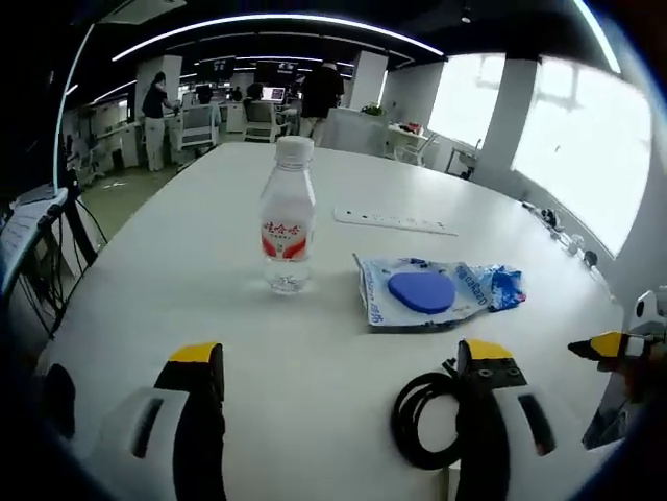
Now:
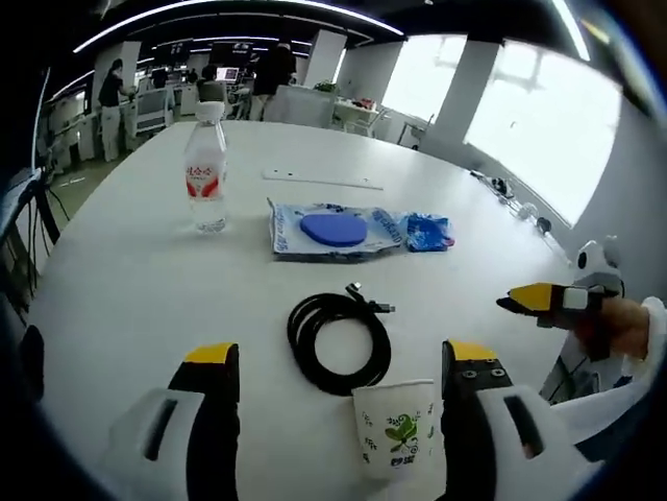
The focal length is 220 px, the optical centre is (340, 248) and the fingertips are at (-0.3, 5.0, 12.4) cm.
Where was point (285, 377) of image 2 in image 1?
[383, 460]
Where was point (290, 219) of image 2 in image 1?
[378, 280]
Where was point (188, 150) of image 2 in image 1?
[265, 195]
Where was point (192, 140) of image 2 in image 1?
[270, 183]
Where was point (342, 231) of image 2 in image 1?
[431, 294]
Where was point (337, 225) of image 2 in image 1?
[426, 287]
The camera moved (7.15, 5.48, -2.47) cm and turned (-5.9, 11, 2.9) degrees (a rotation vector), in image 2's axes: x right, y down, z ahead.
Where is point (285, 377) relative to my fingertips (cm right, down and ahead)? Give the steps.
Match in image 1: (383, 460)
Lens distortion: too large to triangulate
Depth by eye ≈ 17.1 cm
Right of the camera ≈ -5.0 cm
Down from the camera ≈ 11.7 cm
Offset = (right, down, depth) - fingertips = (-5.0, 11.7, 17.1) - (-0.3, 5.0, 12.4) = (-4.7, 6.7, 4.7) cm
Would the fingertips close on that exact spot? no
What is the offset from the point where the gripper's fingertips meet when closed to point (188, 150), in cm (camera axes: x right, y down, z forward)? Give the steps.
Match in image 1: (265, 195)
Lens distortion: too large to triangulate
Depth by eye ≈ 18.8 cm
Right of the camera ≈ -17.3 cm
Down from the camera ≈ -11.1 cm
Offset = (right, down, depth) - fingertips = (-17.3, -11.1, 18.8) - (-0.3, 5.0, 12.4) = (-17.0, -16.1, 6.4) cm
Would the fingertips close on that exact spot? no
